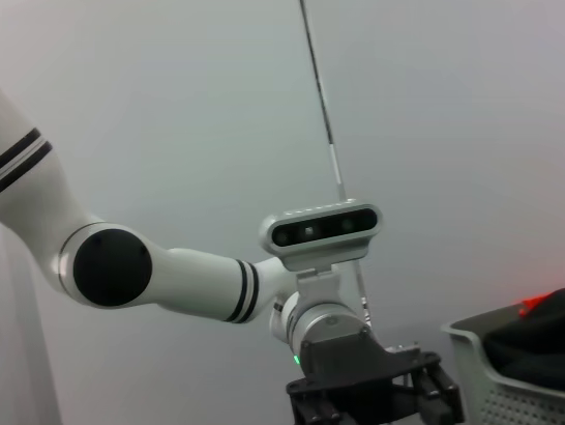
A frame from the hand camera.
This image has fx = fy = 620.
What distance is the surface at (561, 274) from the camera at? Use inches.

About 28.9 in.

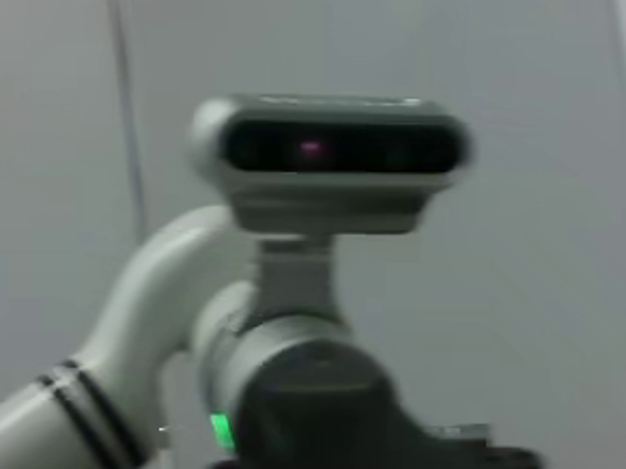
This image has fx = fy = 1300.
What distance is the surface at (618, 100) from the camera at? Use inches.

About 40.1 in.

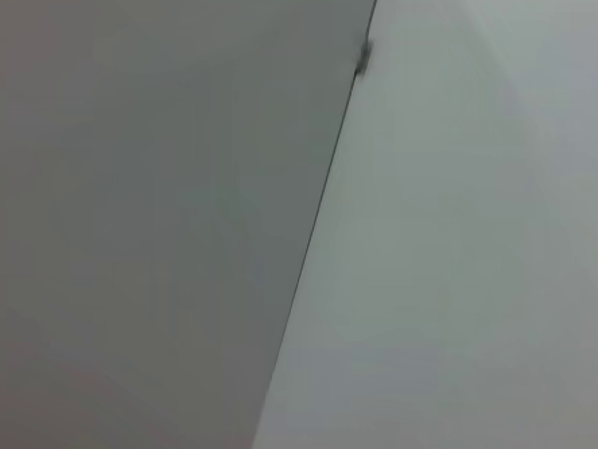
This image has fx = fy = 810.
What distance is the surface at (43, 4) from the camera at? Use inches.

About 29.0 in.

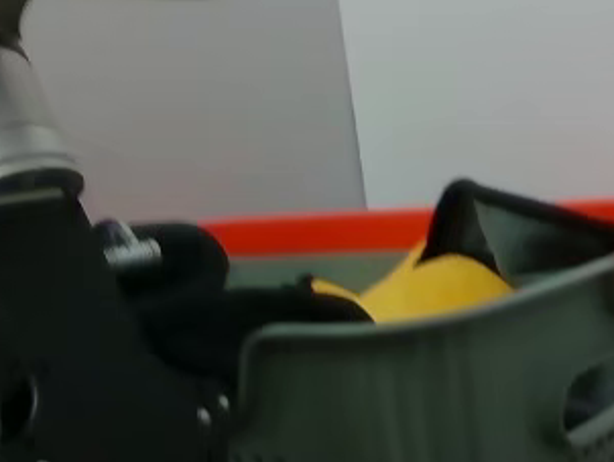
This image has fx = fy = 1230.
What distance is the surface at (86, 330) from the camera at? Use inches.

About 14.4 in.

